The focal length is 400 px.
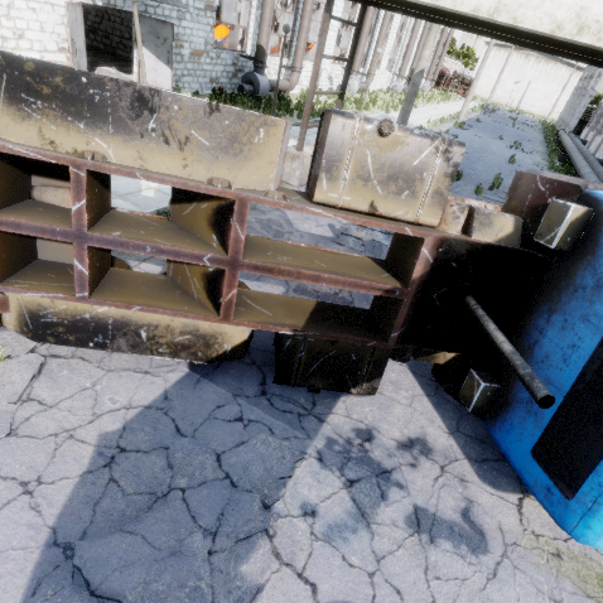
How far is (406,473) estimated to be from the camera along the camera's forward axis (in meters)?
4.38

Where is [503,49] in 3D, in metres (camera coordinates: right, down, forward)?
(33.99, -41.89, 71.03)

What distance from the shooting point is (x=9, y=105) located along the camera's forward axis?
3665mm

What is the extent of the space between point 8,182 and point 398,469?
4.98 meters

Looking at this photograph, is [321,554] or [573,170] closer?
[321,554]

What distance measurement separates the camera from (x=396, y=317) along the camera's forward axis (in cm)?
460

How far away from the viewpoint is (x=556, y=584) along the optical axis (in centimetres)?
368

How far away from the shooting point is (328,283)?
4.34 m

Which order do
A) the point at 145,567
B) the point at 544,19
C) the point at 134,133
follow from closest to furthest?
1. the point at 145,567
2. the point at 134,133
3. the point at 544,19

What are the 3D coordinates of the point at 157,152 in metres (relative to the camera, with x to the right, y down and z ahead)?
(-1.35, -1.38, 3.90)

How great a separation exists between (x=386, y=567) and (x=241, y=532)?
1.35 metres

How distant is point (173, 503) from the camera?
3544 millimetres

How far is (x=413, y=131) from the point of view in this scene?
13.2 feet

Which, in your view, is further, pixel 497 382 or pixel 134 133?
pixel 497 382

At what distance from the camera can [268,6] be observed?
19.5 m

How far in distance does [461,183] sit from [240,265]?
15.2 meters

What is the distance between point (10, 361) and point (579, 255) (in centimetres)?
607

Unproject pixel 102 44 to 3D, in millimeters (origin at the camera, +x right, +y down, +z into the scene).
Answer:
(-9464, -12128, 20303)

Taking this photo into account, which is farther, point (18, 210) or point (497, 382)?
point (497, 382)

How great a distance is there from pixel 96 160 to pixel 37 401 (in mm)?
2490

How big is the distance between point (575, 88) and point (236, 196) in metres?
69.4

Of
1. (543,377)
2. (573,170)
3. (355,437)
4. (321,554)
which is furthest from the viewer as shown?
(573,170)

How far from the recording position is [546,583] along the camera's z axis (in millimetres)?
3673
